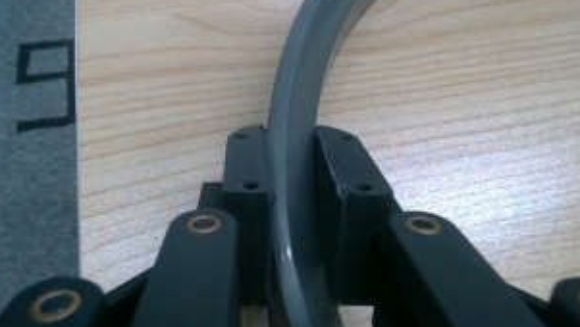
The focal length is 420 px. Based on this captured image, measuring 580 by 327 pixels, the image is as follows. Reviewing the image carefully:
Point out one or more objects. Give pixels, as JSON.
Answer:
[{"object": "ring", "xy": [301, 150]}]

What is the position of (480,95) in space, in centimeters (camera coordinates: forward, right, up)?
(13.3, 5.9, 2.1)

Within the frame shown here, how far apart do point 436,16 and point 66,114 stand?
32.39 inches

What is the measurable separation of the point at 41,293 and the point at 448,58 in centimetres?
12.9

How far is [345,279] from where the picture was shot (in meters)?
0.081

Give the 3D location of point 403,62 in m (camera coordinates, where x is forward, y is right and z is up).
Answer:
(0.136, 0.036, 0.032)

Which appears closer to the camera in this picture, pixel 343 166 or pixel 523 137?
pixel 343 166

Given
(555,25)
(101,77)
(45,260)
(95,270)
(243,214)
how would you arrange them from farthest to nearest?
(45,260) → (555,25) → (101,77) → (95,270) → (243,214)

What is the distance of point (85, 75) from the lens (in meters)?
0.123

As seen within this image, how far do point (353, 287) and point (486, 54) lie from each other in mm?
98

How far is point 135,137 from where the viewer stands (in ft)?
0.380

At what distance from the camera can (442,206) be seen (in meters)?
0.116

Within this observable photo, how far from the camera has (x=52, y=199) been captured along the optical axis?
731mm

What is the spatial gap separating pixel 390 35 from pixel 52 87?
0.866 m

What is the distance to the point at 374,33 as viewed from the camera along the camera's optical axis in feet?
0.458

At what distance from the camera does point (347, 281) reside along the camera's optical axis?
81 mm

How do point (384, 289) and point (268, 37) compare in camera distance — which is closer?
point (384, 289)

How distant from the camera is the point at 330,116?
0.125m
